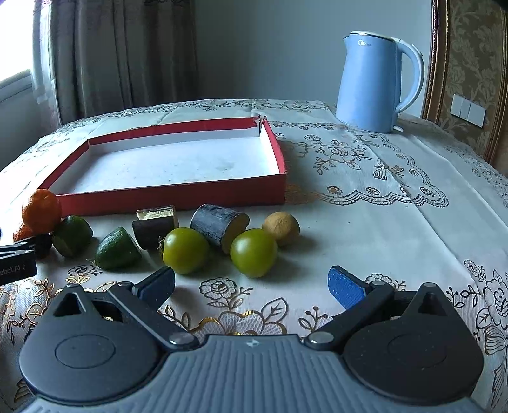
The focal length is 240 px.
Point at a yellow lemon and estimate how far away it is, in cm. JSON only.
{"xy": [281, 229], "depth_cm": 18.7}
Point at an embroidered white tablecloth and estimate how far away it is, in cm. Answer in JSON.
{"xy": [381, 197], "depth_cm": 25.9}
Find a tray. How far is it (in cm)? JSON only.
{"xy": [175, 197], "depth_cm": 21.9}
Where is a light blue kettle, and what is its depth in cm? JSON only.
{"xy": [375, 83], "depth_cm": 40.6}
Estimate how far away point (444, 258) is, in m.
0.174
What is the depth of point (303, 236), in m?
0.209
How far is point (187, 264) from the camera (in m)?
0.161
